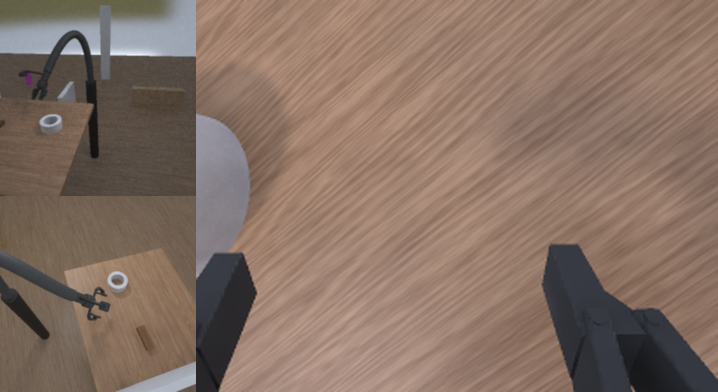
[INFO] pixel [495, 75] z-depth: 23 centimeters
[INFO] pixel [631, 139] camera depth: 21 centimeters
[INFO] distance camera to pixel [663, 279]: 21 centimeters
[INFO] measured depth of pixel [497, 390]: 23 centimeters
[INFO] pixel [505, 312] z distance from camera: 22 centimeters
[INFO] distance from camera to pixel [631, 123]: 21 centimeters
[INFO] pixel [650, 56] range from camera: 21 centimeters
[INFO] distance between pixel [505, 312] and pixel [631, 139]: 11 centimeters
